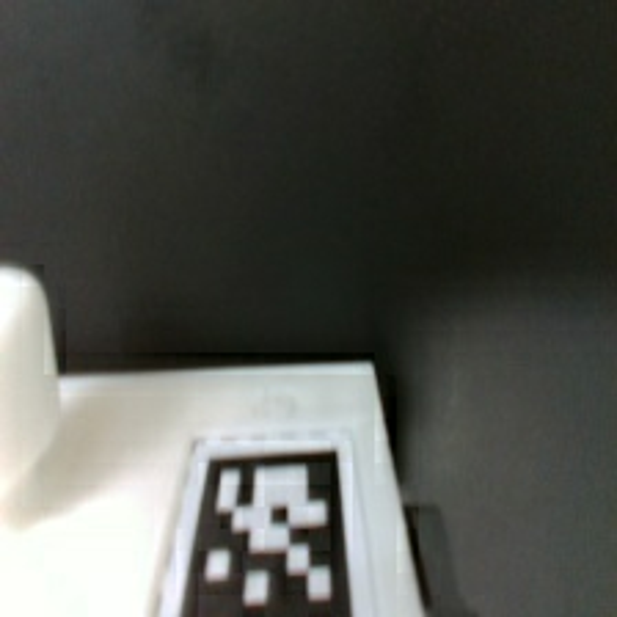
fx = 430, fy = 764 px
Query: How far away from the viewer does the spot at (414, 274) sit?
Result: 0.082 meters
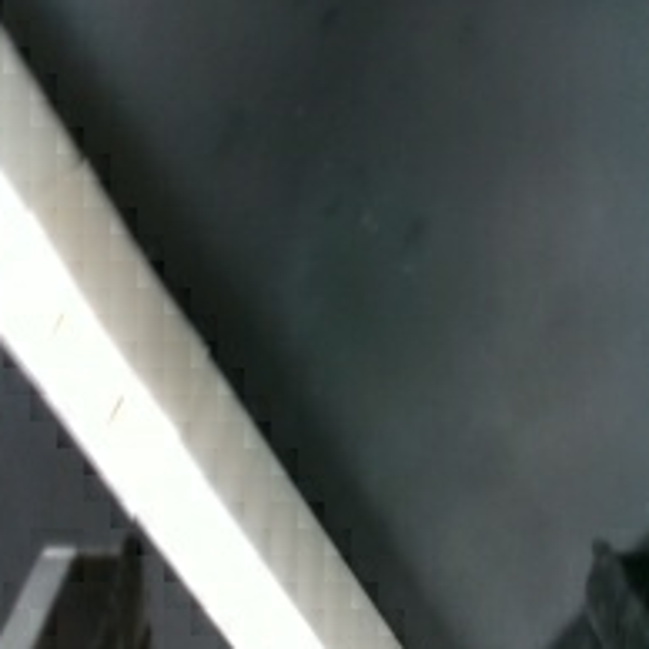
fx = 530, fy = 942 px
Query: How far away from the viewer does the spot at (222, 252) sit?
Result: 0.167 meters
